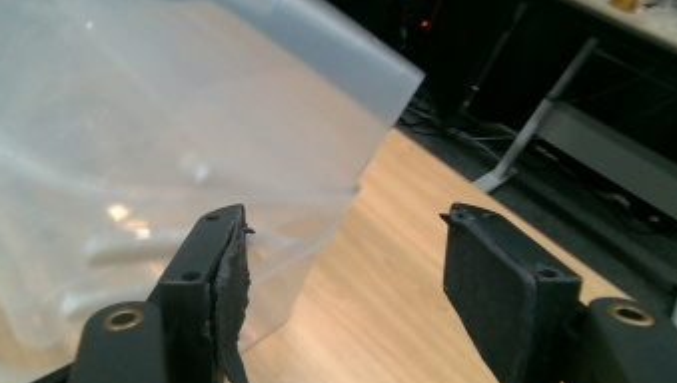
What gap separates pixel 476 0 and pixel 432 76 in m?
0.35

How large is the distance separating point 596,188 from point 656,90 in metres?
0.45

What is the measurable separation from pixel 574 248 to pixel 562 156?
0.49 m

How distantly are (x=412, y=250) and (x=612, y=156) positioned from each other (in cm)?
142.1

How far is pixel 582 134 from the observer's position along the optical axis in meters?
1.55

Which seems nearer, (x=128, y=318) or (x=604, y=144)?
(x=128, y=318)

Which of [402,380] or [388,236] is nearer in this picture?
[402,380]

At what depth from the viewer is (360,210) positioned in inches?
16.25

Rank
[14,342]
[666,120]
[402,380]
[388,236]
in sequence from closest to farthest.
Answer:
1. [14,342]
2. [402,380]
3. [388,236]
4. [666,120]

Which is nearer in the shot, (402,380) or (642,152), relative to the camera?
(402,380)

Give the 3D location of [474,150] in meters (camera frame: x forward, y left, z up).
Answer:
(1.929, -0.585, 0.175)

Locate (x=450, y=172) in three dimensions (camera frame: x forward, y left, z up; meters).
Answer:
(0.508, -0.127, 0.021)

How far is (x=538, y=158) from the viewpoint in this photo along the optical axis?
199.1 centimetres

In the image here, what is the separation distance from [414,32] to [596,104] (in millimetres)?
796

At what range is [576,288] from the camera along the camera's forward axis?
2.77 inches

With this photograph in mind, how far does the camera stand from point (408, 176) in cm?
47.7

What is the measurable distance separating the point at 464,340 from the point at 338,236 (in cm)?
13.0

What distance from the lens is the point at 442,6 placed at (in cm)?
194.3

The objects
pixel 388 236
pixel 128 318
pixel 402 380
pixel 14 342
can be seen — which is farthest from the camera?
pixel 388 236

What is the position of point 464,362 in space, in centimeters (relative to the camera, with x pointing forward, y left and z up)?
(32.2, -9.2, -12.6)

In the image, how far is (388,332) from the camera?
0.32 metres

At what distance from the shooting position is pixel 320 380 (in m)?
0.28

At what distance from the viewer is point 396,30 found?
5.993 feet
